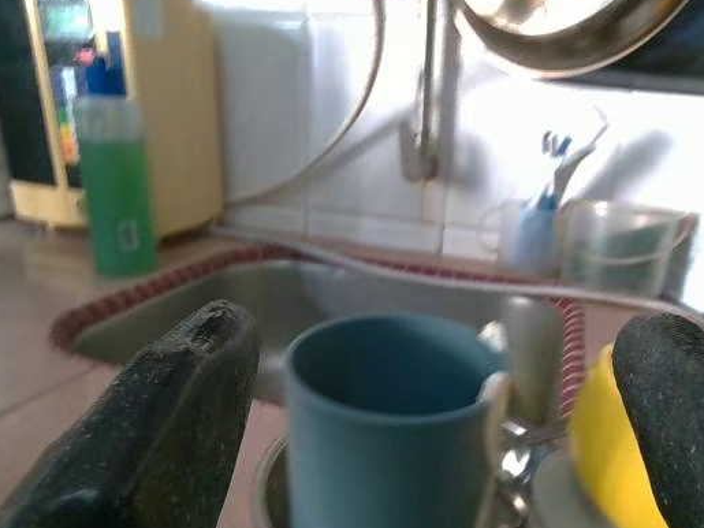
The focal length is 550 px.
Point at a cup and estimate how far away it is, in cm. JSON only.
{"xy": [362, 468], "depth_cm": 16.8}
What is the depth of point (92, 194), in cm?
51.7
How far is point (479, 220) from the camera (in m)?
0.667
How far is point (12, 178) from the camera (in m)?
0.661
